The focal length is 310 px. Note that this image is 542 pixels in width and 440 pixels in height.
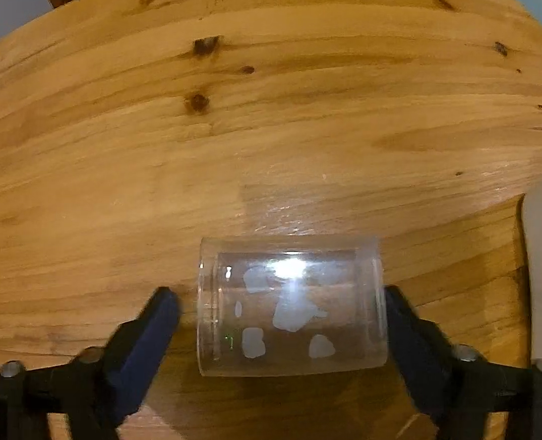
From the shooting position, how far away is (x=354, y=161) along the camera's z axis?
0.143 meters

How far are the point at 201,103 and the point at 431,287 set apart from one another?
14.7 cm

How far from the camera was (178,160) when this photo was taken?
145 mm

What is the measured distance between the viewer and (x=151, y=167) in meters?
0.144

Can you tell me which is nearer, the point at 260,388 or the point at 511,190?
the point at 260,388

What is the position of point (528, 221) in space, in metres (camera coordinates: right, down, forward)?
(0.131, 0.002, 0.118)

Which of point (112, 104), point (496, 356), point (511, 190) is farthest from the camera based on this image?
point (112, 104)

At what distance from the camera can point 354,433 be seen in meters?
0.103

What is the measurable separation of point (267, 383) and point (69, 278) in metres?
0.104

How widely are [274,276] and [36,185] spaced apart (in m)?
0.147

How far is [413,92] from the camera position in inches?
6.22

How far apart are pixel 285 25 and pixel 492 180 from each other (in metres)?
0.162

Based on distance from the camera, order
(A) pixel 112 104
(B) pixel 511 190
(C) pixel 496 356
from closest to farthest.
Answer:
(C) pixel 496 356 < (B) pixel 511 190 < (A) pixel 112 104

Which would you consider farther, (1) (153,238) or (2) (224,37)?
(2) (224,37)

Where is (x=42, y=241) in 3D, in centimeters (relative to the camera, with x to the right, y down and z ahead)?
(-12.2, 1.3, 13.3)

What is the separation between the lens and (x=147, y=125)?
6.02 inches

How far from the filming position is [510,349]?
10.9 cm

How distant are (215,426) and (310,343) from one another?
5.4cm

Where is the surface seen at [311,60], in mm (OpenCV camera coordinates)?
(24, -95, 166)

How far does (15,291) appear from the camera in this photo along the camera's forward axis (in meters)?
0.124

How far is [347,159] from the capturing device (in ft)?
0.471

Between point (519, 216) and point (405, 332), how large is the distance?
0.364 ft

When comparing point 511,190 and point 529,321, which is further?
point 511,190
